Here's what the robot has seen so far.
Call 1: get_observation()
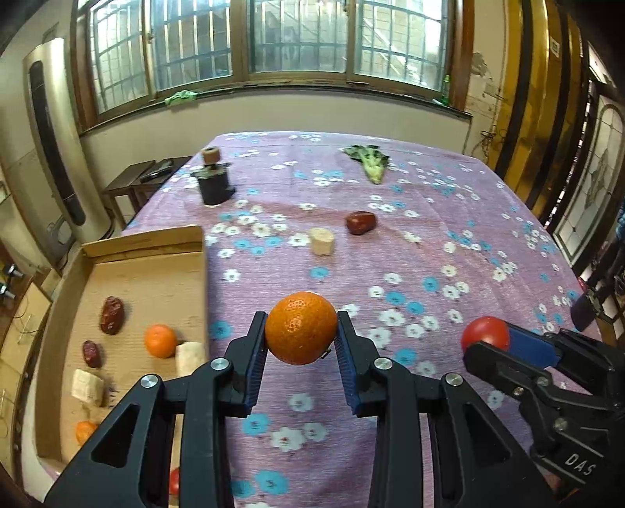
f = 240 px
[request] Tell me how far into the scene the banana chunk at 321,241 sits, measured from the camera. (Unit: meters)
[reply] 0.293
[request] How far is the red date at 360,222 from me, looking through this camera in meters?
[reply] 0.318
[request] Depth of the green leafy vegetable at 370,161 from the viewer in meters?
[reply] 0.474
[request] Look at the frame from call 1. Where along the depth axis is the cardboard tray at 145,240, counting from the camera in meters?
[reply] 0.273
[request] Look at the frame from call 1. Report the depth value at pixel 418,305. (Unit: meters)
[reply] 0.248
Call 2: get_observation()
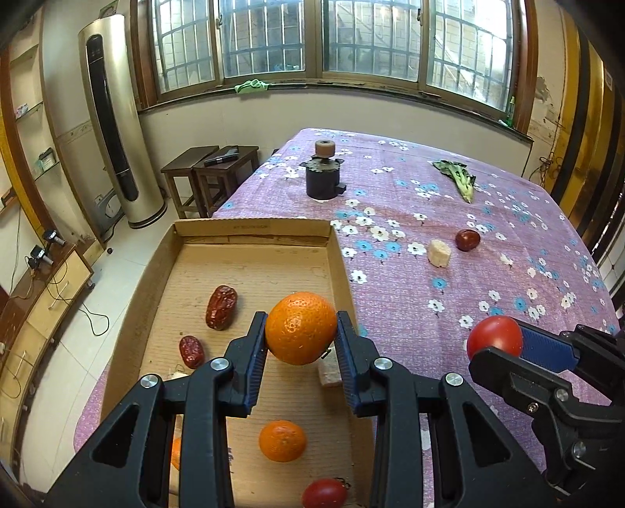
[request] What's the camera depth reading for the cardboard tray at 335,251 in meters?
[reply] 0.270
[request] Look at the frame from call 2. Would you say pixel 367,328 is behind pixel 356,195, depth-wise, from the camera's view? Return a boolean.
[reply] False
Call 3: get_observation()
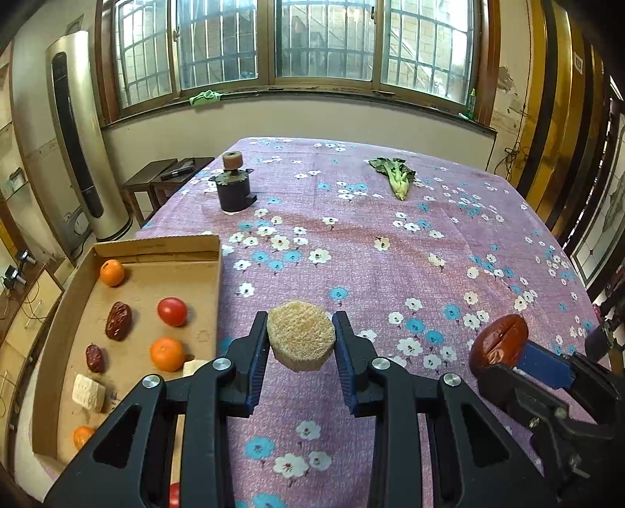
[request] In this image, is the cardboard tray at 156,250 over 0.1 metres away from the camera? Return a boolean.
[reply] True
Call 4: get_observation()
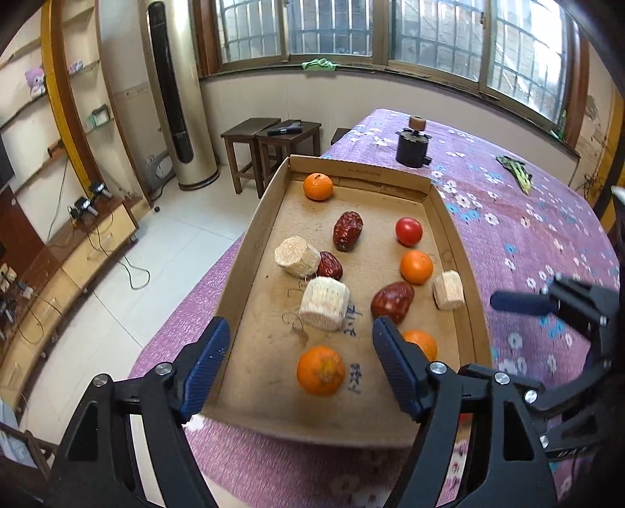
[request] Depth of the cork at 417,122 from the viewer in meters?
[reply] 0.342
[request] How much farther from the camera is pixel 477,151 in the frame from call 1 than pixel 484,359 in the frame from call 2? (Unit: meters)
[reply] 1.078
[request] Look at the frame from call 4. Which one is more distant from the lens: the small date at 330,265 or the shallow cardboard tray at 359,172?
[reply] shallow cardboard tray
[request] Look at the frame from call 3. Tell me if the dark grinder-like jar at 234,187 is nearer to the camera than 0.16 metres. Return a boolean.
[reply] False
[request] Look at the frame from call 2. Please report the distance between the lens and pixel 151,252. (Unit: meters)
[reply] 1.439
